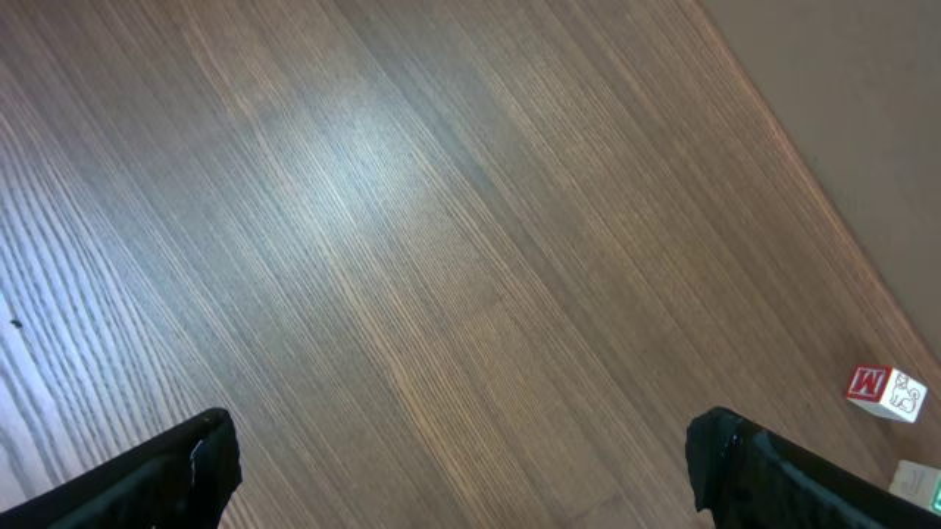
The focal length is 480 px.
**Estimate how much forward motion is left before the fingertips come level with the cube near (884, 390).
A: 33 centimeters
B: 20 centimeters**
B

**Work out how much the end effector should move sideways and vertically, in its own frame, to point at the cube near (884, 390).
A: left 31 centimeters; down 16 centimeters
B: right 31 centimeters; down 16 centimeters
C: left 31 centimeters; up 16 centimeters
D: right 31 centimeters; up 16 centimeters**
B

